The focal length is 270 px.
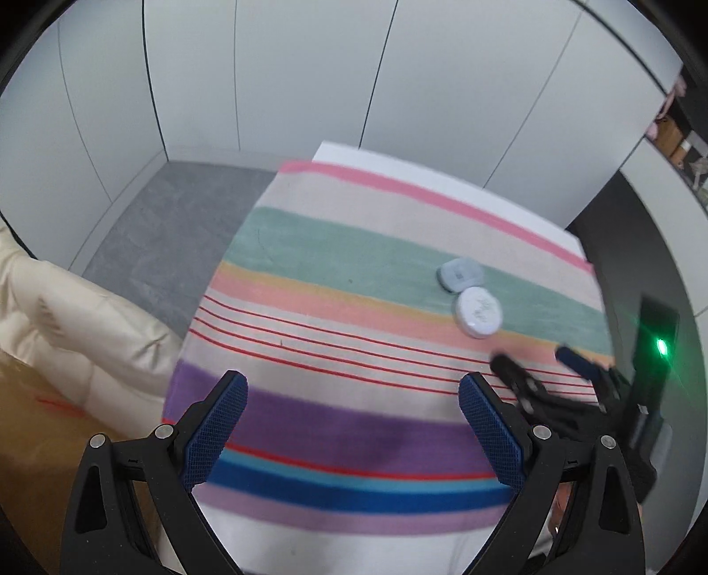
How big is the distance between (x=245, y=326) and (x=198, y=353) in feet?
0.163

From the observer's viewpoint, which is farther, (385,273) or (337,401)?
(385,273)

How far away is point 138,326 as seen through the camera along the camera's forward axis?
159 millimetres

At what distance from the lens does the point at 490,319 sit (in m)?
0.261

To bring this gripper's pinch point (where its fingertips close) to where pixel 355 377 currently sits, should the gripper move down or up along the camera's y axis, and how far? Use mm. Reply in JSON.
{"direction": "down", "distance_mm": 32}

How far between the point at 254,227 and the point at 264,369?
6.19 inches

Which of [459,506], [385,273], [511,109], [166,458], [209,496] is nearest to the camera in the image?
[166,458]

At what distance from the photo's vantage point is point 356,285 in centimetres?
26.9

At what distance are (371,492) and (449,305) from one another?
0.655 feet

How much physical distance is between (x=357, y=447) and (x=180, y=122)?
1.239 m

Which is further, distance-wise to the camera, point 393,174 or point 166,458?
point 393,174

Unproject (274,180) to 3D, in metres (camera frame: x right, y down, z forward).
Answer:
(-0.104, -0.158, 0.326)

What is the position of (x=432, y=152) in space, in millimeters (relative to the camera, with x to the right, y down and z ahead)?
(269, -489, 786)

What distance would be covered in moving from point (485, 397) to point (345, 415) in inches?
5.72

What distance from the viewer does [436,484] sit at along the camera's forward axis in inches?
7.53

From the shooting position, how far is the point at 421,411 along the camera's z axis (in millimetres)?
221

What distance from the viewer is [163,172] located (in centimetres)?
90.6

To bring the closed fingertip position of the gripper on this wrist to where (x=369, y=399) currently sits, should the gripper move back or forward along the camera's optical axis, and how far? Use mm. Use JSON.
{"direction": "forward", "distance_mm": 89}

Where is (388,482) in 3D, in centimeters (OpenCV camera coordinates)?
(3.0, 15.2, 18.8)

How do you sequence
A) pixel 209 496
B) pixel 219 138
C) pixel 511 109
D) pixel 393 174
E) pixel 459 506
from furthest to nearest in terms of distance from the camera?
pixel 219 138 > pixel 511 109 > pixel 393 174 > pixel 459 506 > pixel 209 496

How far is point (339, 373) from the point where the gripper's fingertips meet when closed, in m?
0.099

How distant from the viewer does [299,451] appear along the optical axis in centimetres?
19.0

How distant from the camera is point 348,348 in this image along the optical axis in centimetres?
23.7

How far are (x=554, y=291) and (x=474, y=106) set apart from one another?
629mm

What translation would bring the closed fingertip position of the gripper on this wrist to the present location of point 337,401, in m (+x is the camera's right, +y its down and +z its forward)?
(-0.012, 0.050, 0.084)

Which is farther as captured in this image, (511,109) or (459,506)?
(511,109)

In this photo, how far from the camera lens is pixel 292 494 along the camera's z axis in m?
0.171
